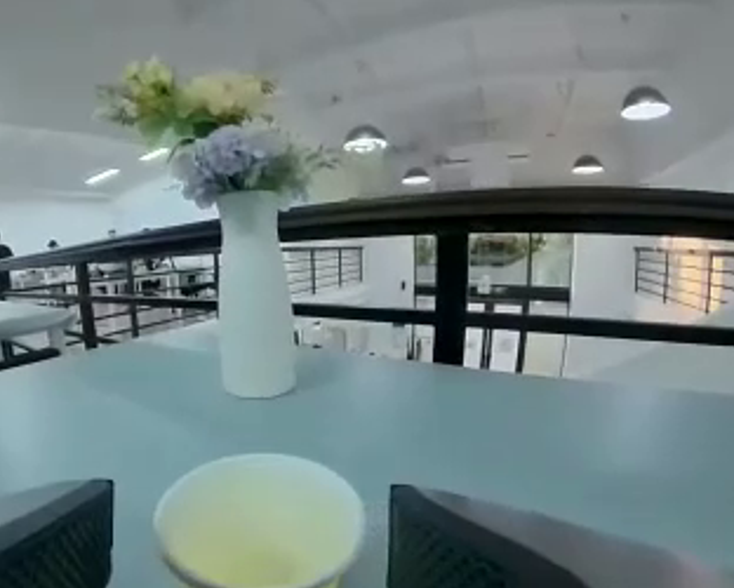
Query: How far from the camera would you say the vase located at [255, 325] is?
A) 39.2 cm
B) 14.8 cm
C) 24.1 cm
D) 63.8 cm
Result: A)
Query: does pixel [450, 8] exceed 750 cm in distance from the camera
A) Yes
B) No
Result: B)
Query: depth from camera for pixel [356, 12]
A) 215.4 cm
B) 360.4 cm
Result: B)
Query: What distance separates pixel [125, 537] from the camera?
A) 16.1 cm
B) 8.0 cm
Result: A)
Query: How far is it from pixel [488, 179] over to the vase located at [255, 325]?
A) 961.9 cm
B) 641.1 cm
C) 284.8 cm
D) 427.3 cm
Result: B)
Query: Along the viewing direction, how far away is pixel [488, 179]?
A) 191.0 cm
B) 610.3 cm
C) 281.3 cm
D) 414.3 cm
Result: B)
